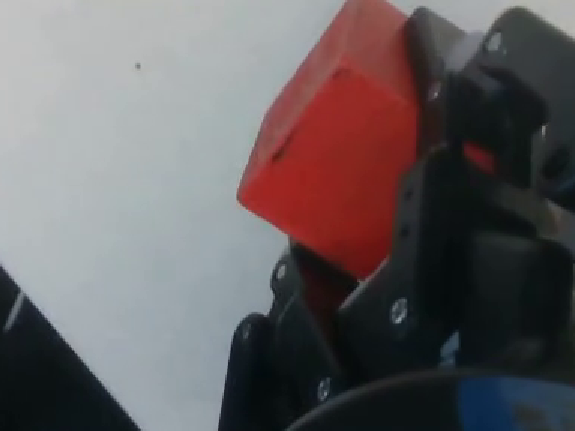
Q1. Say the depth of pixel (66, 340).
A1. 56.6 centimeters

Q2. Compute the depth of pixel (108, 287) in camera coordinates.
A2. 52.8 centimeters

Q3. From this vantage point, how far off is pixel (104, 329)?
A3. 55.0 centimeters

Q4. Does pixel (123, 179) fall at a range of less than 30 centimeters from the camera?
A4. Nope

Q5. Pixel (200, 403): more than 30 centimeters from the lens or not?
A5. Yep

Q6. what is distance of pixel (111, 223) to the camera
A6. 49.7 centimeters

